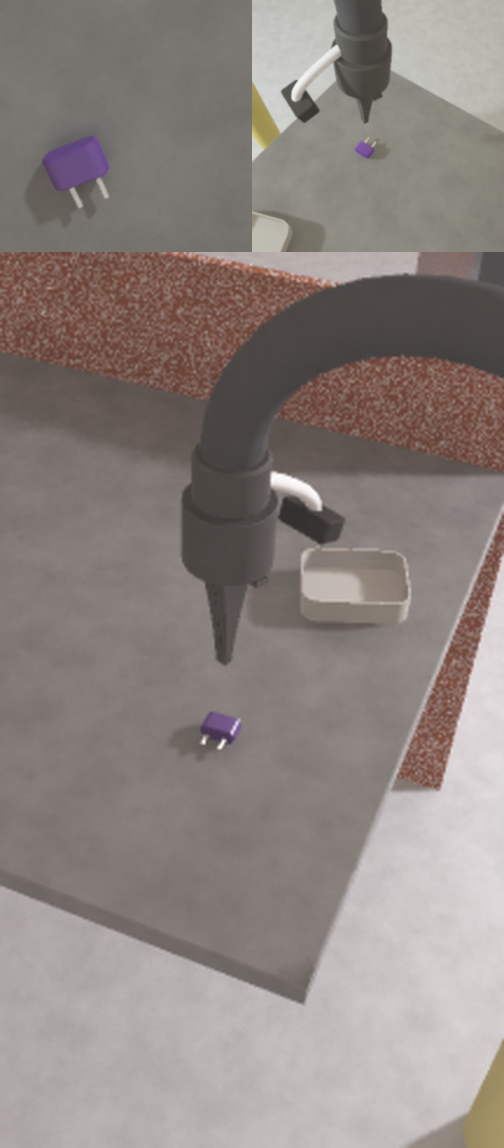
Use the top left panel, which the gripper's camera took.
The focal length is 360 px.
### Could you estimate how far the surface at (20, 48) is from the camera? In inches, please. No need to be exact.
9in

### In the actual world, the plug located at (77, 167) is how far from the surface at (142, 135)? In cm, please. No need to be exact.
5cm

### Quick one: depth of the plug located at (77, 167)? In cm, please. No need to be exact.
22cm

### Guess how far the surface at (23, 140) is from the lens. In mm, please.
238mm

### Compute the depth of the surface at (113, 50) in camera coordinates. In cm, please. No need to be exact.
22cm

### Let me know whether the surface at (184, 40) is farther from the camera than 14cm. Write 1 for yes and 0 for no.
1

